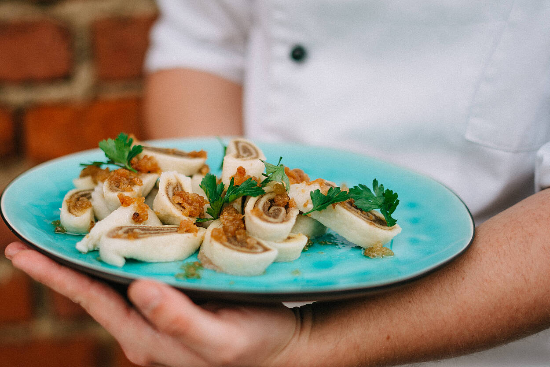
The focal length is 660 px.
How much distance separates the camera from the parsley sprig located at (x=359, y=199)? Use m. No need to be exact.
around 0.39 m
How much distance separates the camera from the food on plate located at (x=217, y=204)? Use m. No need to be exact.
around 0.38 m
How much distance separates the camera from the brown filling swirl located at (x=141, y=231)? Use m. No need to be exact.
around 0.36 m
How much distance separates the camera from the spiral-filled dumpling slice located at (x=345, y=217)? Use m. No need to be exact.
around 0.38 m
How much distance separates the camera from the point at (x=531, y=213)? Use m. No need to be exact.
around 0.39 m
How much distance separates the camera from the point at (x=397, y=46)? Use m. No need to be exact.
around 0.48 m
